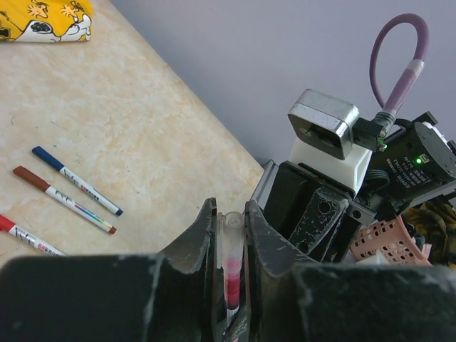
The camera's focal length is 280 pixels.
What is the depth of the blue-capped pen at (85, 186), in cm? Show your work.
Real size: about 14.2 cm
Edges: (34, 147), (121, 214)
Size in the image = sqrt((121 - 34)^2 + (214 - 147)^2) = 110 px
Distance = focal length * real size / size in the image = 280 * 14.2 / 110 = 36.1 cm
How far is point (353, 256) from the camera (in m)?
0.836
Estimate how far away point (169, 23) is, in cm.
70.7
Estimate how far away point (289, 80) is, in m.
0.680
